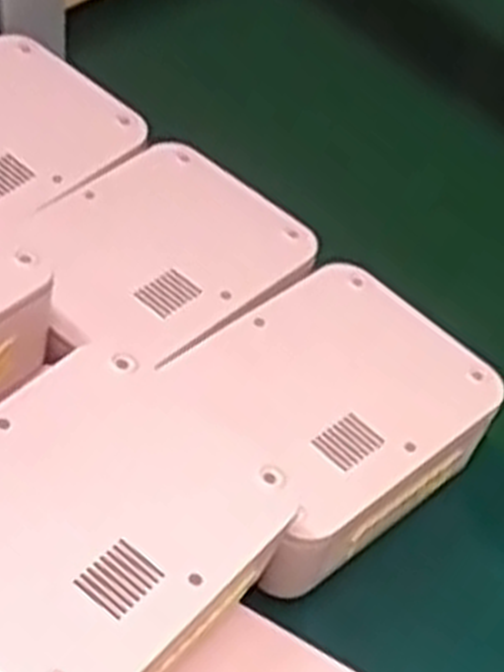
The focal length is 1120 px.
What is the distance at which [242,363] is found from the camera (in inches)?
17.59

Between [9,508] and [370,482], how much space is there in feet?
0.47

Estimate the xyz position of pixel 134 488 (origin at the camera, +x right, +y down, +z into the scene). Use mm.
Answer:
(-38, 49, 360)

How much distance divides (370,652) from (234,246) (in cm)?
18.2

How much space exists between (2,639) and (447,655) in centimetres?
19.7

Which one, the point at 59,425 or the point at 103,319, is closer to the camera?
the point at 59,425

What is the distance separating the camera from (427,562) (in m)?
0.45

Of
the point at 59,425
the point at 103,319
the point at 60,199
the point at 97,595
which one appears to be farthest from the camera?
the point at 60,199

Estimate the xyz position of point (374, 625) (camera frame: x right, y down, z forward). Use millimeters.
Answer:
(49, 113, 432)

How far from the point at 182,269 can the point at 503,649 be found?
0.20m

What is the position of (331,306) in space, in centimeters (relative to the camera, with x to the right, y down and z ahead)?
(3.3, -1.1, 48.0)

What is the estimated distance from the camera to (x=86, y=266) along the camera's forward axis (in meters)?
0.47

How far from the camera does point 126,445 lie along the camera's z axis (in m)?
0.37

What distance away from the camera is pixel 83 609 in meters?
0.32

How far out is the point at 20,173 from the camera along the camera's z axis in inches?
20.19

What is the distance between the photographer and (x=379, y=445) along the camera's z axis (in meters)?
0.43

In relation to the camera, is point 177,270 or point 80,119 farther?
point 80,119

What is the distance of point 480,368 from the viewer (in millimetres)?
470

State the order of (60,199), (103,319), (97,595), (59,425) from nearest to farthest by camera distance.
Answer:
(97,595)
(59,425)
(103,319)
(60,199)

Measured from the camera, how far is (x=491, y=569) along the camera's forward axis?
0.46 m

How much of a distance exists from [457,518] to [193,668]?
0.15m

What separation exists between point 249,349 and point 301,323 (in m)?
0.03

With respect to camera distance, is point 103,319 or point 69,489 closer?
point 69,489
